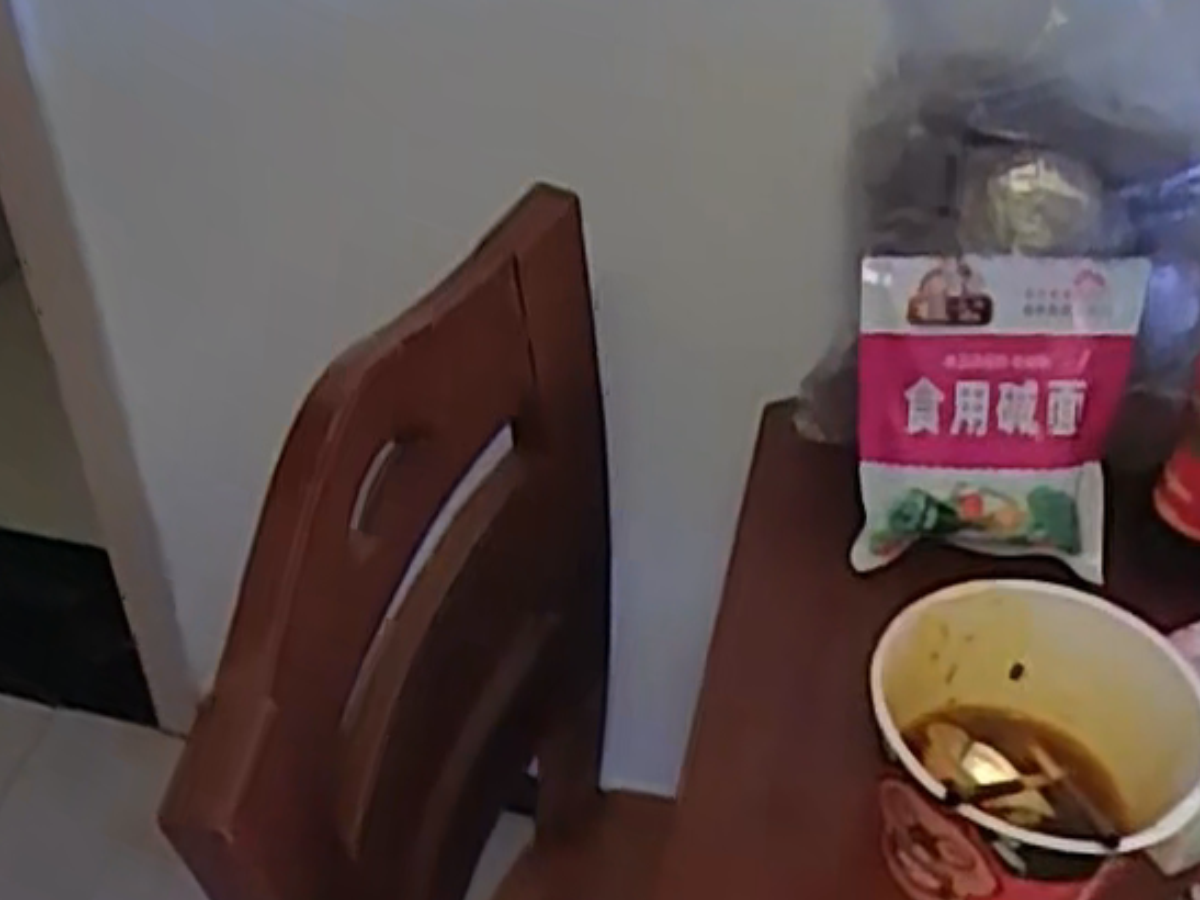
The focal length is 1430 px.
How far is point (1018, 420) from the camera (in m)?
0.786
